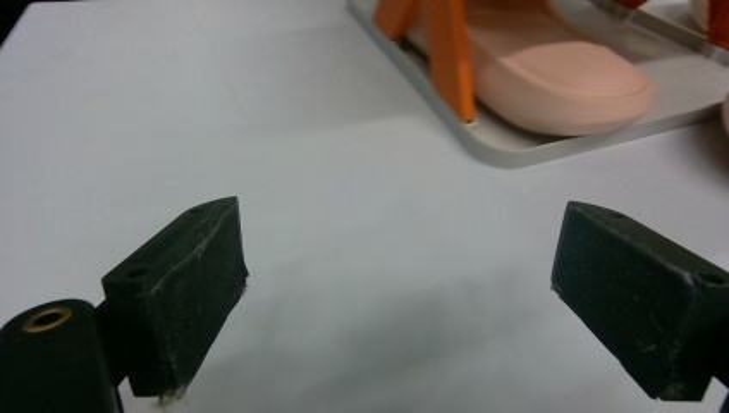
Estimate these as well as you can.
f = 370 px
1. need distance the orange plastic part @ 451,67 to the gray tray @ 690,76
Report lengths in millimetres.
195 mm
